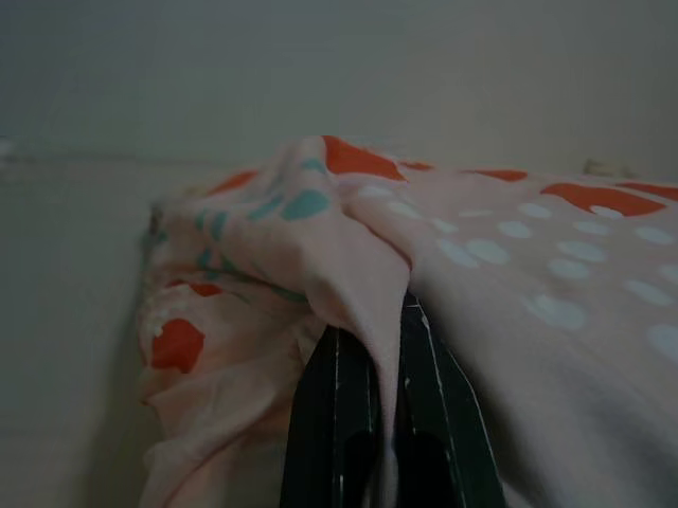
- From the camera's point of view, is the spot at (379, 18) more than 300 millimetres away? Yes or no?
- Yes.
- Relative to the camera, is the spot at (391, 410) farther off than the spot at (159, 468)? Yes or no?
- No.
- If you measured straight from the spot at (159, 468) to the spot at (391, 410) with a ruler, what would you get, in millimeters?
- 63 millimetres.
- Depth reading at the spot at (444, 369), in millimeters?
- 73 millimetres.
- Work out how far the spot at (441, 54) is from the camera's viewpoint. Give it in millimeters.
- 863 millimetres.
- The spot at (379, 18) from the spot at (441, 54), distance, in millimeters?
- 143 millimetres.
- Which is nearer to us in this shot, the spot at (417, 258) or the spot at (195, 163)?
- The spot at (417, 258).
- Please give distance of the spot at (195, 163) from the spot at (417, 258). Give it in millimeters.
- 877 millimetres.
